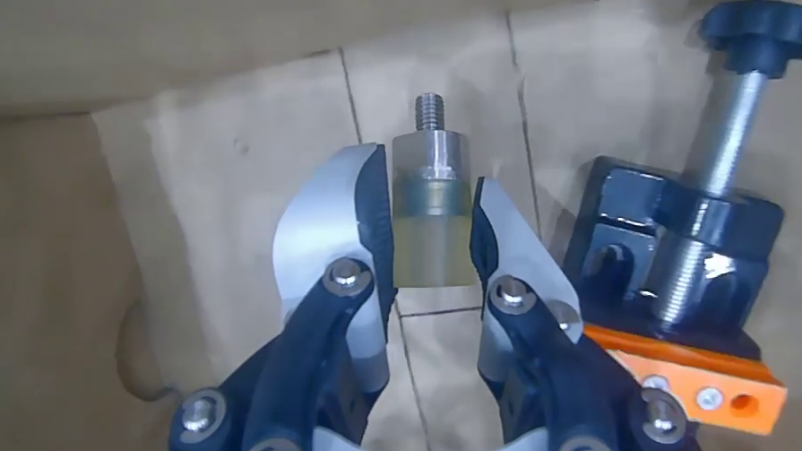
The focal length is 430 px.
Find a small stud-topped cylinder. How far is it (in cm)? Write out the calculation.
Pixel: (431, 206)
Endpoints: (429, 93), (435, 286)
Span in pixels = √((435 − 429)² + (286 − 93)²) = 193 px
Real span ≈ 5.6 cm
Distance from the camera = focal length × real span / span in pixels = 430 × 5.6 / 193 = 12.5 cm
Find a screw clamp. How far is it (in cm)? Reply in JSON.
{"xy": [677, 258], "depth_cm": 13.1}
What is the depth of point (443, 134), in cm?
12.5
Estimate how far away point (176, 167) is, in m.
0.177
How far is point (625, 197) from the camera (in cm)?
14.0
